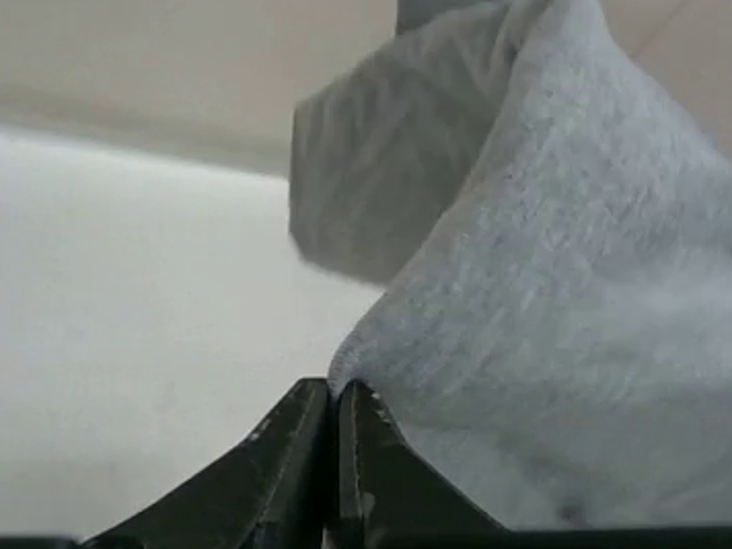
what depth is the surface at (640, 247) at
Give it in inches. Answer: 7.6 in.
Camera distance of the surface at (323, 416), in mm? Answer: 124 mm.
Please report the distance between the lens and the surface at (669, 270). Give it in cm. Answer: 20.1 cm.
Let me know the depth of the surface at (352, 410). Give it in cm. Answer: 12.3 cm.
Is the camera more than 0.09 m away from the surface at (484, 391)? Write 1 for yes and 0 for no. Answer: 1
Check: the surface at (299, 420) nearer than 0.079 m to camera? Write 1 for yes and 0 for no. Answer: 0
